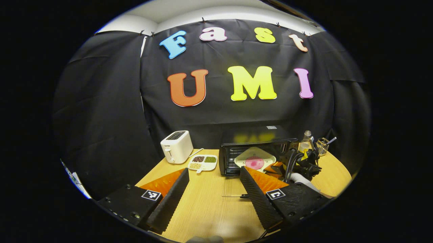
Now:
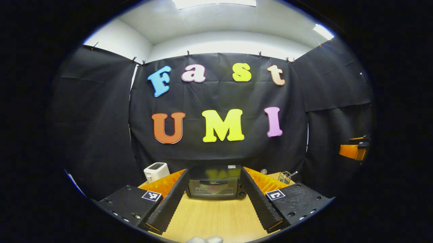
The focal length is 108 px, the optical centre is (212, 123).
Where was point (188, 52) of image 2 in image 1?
[202, 19]
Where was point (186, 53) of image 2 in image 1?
[201, 19]
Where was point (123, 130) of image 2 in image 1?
[134, 98]
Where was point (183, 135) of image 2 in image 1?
[207, 94]
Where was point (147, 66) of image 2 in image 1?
[157, 36]
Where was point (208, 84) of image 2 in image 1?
[231, 43]
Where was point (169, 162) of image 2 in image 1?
[192, 129]
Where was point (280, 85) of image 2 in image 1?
[304, 51]
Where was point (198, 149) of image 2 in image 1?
[225, 110]
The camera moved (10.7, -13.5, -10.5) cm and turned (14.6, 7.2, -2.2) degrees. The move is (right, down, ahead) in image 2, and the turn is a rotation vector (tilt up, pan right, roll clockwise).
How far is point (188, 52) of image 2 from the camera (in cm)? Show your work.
Match in image 1: (202, 19)
Lens distortion: too large to triangulate
Depth: about 80.0 cm
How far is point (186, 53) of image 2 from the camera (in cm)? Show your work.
Match in image 1: (201, 19)
Lens distortion: too large to triangulate
Depth: about 83.2 cm
